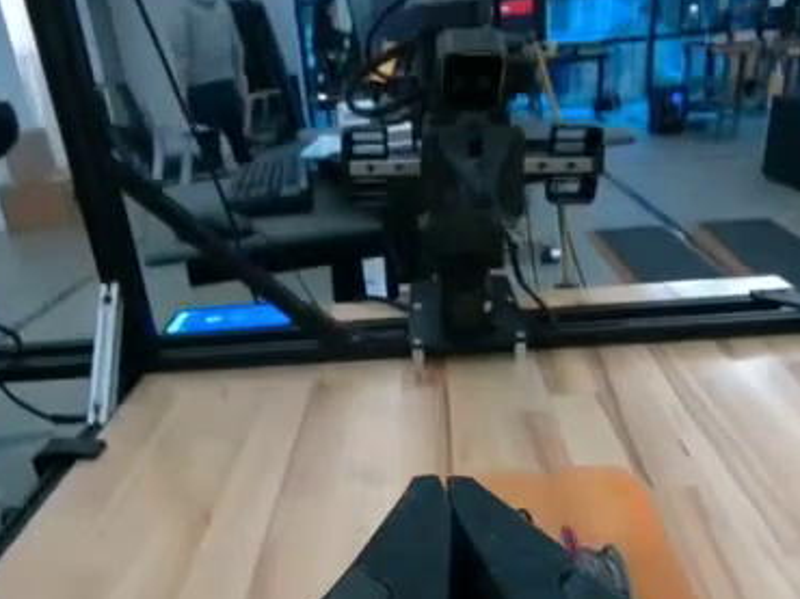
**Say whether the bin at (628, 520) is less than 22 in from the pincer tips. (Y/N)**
Y.

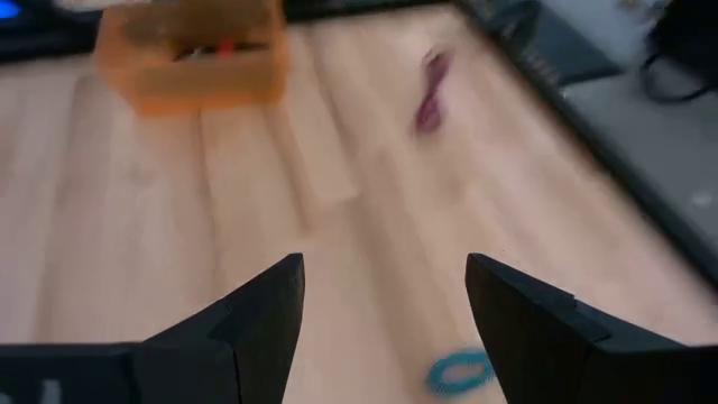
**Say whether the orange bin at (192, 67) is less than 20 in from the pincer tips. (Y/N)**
Y.

